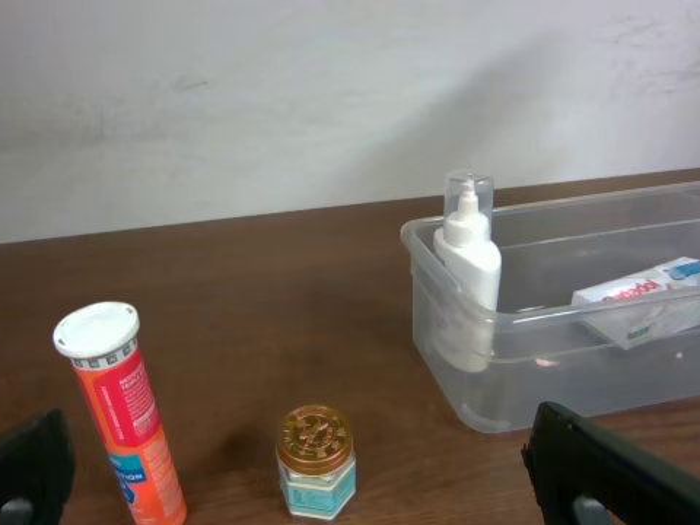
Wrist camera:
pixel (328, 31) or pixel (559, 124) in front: Pixel (328, 31)
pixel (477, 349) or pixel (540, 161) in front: Pixel (477, 349)
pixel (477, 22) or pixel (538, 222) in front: Pixel (538, 222)
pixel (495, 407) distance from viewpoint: 290mm
